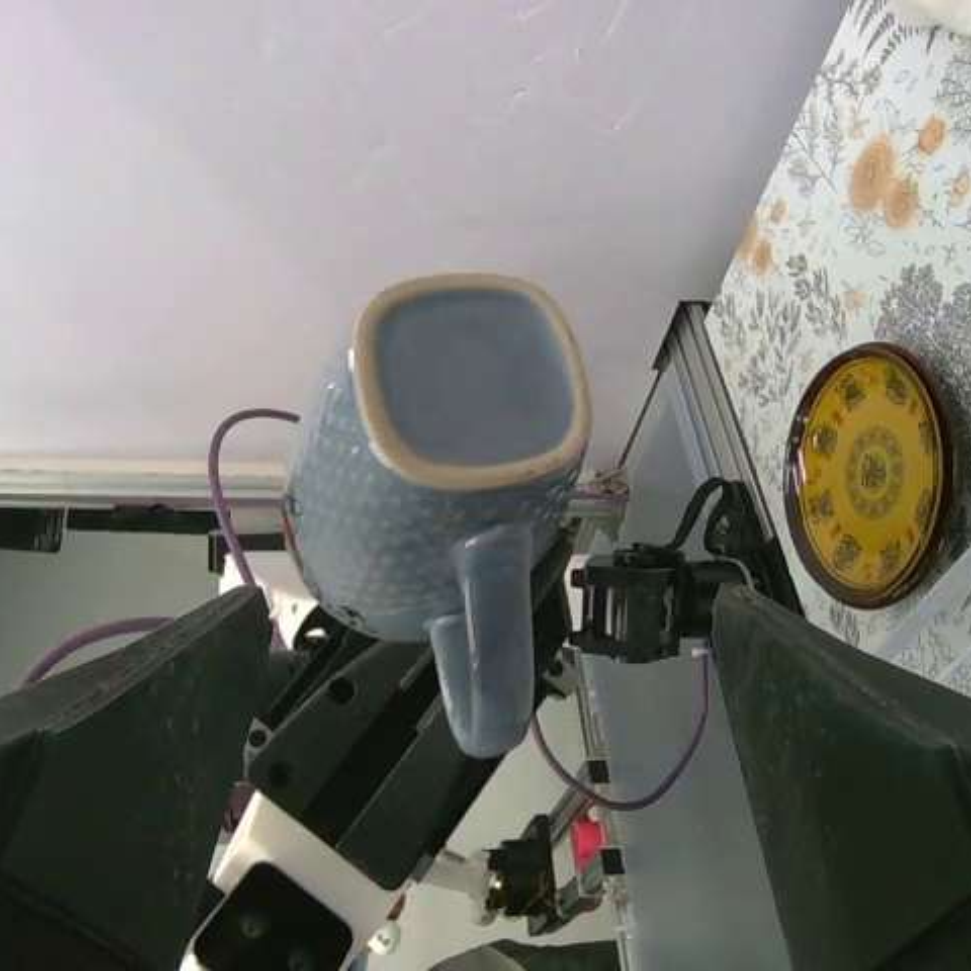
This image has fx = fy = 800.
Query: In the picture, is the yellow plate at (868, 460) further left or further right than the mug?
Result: right
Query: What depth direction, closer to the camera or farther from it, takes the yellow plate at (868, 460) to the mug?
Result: closer
